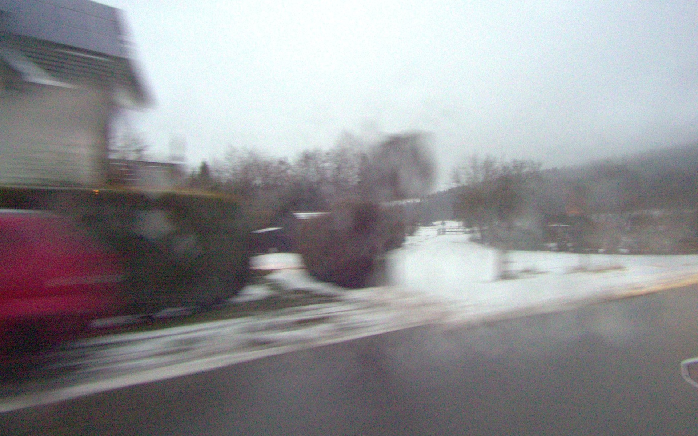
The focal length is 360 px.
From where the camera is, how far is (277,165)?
30.9 metres

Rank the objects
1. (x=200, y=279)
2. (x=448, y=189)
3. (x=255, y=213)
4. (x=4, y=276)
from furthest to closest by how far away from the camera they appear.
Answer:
1. (x=448, y=189)
2. (x=255, y=213)
3. (x=200, y=279)
4. (x=4, y=276)

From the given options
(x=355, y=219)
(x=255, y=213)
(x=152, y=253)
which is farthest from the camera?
(x=255, y=213)

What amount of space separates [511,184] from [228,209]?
1441 inches

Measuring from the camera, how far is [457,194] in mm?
39339

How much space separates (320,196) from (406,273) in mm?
21088

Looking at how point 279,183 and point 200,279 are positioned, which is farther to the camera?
point 279,183

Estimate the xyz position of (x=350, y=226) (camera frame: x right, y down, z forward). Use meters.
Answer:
(-0.01, 0.14, 8.01)

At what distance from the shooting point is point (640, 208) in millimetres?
29021

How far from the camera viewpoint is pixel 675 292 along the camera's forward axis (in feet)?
25.0

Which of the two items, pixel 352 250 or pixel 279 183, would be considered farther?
pixel 279 183

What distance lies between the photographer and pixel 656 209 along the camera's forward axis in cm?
2857

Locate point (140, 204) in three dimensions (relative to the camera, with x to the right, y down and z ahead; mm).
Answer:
(-3101, -232, 5257)

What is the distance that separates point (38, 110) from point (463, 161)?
124 feet

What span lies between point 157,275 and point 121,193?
1258mm

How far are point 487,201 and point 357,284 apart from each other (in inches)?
1290

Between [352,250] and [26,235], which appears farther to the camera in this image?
[352,250]

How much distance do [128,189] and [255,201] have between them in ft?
12.1

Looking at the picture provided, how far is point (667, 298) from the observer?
7129 mm

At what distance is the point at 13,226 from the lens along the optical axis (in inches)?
127

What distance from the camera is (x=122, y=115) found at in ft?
16.3

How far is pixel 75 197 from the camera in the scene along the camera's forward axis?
4768mm

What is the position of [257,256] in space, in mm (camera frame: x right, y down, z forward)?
(-2463, 897, 9403)
